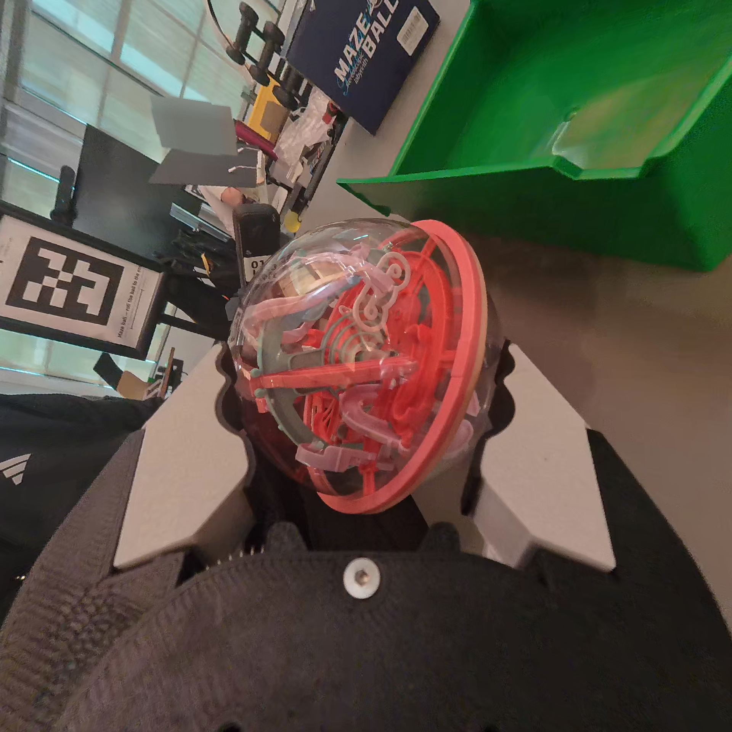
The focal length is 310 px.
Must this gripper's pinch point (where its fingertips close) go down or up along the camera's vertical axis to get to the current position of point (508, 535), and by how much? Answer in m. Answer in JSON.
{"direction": "down", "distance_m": 0.051}

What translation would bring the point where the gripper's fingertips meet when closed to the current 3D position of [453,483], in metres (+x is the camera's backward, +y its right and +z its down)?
(-0.071, 0.063, 0.101)

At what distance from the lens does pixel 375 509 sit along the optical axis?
0.130 m

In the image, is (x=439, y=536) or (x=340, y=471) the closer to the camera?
(x=439, y=536)

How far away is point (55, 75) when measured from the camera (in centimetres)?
339.9

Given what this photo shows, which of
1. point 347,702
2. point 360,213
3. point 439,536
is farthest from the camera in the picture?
point 360,213

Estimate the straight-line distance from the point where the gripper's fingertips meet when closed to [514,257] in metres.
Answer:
0.155

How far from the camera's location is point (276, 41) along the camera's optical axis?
0.991 metres

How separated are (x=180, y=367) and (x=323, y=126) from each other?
2981 mm

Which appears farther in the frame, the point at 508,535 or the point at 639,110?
the point at 639,110

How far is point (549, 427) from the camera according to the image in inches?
3.30

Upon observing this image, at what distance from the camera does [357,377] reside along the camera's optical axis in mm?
120

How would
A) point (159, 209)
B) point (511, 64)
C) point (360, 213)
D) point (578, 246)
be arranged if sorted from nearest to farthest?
point (578, 246) → point (511, 64) → point (360, 213) → point (159, 209)

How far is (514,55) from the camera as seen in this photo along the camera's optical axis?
296 mm

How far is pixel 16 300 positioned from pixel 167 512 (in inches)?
32.97

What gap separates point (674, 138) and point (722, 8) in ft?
0.647

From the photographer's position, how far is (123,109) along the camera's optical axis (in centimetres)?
373.4

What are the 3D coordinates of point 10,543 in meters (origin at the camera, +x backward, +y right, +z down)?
(-0.260, -0.301, 0.150)

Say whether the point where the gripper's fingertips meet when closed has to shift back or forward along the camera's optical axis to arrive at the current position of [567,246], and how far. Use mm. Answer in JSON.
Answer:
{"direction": "forward", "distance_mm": 43}

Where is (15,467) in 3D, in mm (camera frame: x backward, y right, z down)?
(-300, -342, 99)

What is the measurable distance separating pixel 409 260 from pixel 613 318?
12.6cm

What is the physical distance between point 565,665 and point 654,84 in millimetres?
297

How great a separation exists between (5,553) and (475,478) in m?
0.393

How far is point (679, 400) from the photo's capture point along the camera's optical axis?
14.2 cm

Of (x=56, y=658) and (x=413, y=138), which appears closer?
(x=56, y=658)

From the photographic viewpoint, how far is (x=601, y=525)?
61 millimetres

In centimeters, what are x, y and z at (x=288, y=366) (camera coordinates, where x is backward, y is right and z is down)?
(-13.3, -3.3, 0.0)
